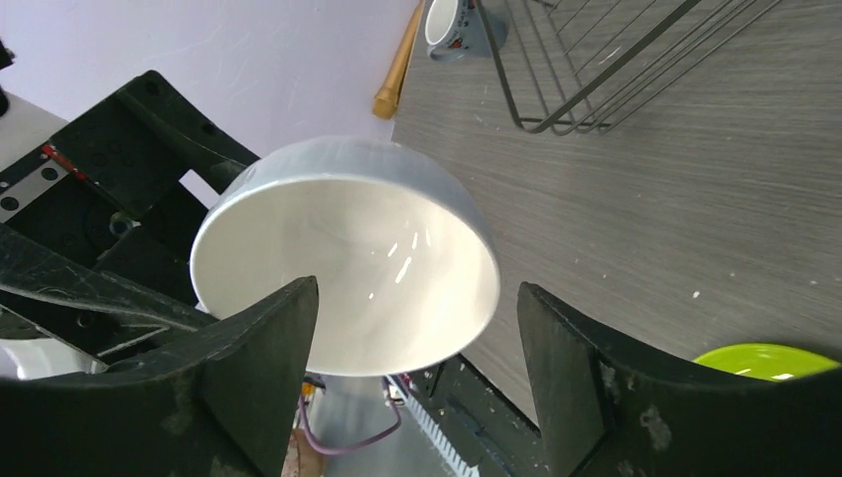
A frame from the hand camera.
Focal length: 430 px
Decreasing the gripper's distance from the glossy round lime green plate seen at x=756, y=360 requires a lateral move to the right.
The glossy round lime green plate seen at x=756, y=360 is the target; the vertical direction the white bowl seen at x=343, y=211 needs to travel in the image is down.
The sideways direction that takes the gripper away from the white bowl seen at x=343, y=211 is right.
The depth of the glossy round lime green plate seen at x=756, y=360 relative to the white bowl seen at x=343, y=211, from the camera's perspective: farther.
